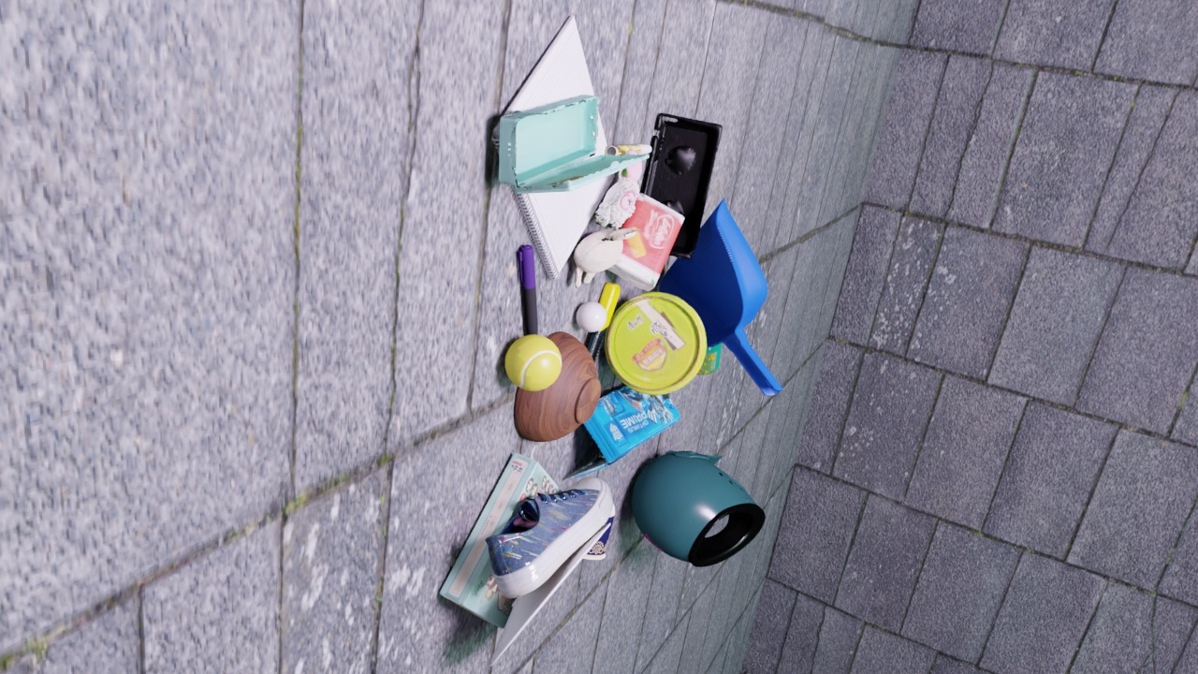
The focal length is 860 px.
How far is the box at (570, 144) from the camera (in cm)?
88.8
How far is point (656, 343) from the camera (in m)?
1.208
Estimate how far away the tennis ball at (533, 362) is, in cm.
99.0
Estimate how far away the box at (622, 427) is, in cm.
133.5
